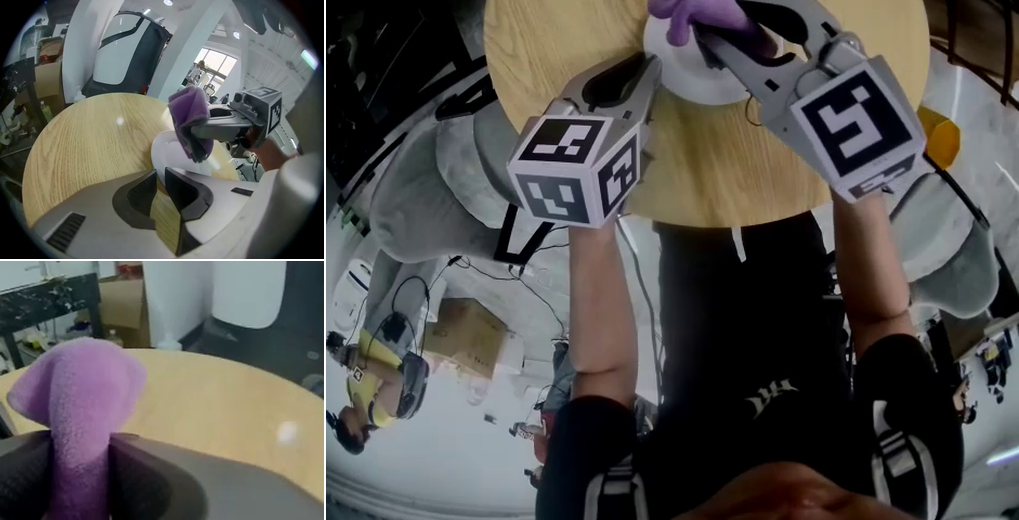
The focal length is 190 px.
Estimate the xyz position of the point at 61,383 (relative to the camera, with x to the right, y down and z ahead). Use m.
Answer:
(-0.050, -0.002, 0.086)

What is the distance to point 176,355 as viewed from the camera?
0.33 meters

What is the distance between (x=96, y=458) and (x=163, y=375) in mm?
206

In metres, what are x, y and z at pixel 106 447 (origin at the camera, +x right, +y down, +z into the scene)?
(-0.026, 0.030, 0.095)

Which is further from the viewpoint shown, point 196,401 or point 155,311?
point 155,311

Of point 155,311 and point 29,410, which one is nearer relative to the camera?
point 29,410

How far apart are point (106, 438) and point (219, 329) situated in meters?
0.87

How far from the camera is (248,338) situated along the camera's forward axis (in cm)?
80.7

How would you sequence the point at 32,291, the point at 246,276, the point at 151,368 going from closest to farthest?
the point at 151,368
the point at 32,291
the point at 246,276

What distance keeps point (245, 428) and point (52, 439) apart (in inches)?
7.95

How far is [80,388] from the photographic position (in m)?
0.09

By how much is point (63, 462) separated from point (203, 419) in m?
0.17

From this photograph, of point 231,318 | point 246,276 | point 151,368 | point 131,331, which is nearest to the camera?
point 151,368

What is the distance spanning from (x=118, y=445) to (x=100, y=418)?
16 mm

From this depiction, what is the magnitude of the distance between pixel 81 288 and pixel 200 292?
2.577 ft

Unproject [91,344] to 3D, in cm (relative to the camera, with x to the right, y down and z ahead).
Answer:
(-3.7, -2.5, 9.5)

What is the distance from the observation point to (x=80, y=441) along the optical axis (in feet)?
0.28

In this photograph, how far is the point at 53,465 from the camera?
8.5cm

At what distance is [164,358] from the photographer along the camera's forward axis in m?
0.32

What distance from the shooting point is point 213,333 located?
2.902ft

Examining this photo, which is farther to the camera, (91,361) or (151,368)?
(151,368)

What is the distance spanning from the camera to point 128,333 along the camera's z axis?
39.47 inches

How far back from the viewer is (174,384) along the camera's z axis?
27.0cm
